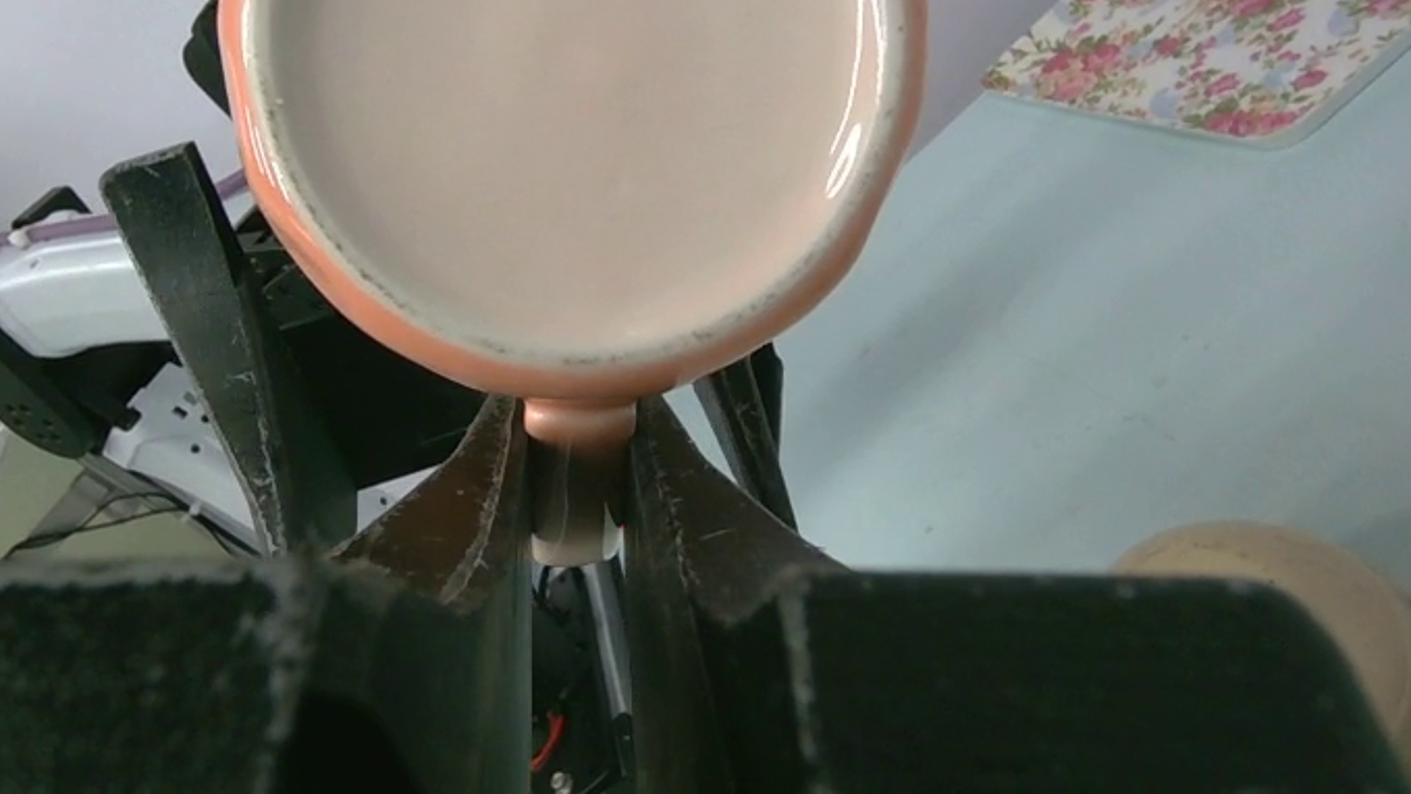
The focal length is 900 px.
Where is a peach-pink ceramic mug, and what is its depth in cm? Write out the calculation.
Position in the image: (570, 3)
Edge pixels: (248, 180), (890, 180)
Size in pixels = 890 − 248 = 642 px
True size ≈ 6.8 cm
Depth = focal length × true size / size in pixels = 900 × 6.8 / 642 = 9.5 cm
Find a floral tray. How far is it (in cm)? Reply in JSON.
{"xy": [1256, 3], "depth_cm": 57.3}
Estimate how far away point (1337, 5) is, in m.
0.519
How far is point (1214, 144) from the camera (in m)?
0.521
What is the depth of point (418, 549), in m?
0.080
